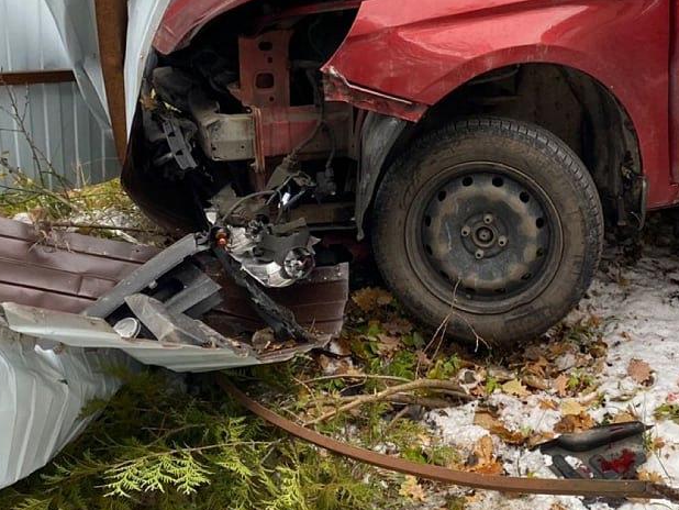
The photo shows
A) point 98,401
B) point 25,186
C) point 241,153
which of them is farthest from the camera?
point 25,186

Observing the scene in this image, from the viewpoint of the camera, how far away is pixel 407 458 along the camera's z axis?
2.93 m

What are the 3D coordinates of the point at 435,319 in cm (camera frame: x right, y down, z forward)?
(34, 23, 334)

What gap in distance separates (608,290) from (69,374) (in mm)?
2186

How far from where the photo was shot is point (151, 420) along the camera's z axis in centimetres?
297

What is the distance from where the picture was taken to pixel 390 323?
11.9 feet

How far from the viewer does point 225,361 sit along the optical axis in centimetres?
278

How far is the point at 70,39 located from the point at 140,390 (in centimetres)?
155

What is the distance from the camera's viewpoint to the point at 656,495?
2.67m

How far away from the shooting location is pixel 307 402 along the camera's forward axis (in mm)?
3095

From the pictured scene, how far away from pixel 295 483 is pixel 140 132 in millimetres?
1643

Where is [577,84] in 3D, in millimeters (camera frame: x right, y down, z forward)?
(859, -617, 3285)

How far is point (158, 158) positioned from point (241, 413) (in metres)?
1.13

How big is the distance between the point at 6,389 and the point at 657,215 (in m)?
3.08

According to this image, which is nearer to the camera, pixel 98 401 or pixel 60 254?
pixel 98 401

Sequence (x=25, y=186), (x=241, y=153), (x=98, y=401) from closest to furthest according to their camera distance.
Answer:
(x=98, y=401), (x=241, y=153), (x=25, y=186)

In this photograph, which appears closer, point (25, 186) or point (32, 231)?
point (32, 231)

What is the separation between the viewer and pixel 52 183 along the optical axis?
4.84 metres

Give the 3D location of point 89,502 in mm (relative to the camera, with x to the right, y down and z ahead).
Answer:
(-686, 683, 2747)

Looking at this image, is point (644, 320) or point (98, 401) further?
point (644, 320)

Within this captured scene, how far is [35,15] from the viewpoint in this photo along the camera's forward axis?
4663 millimetres

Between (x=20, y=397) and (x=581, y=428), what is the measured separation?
1.71m

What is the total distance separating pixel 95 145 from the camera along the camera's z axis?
495 centimetres
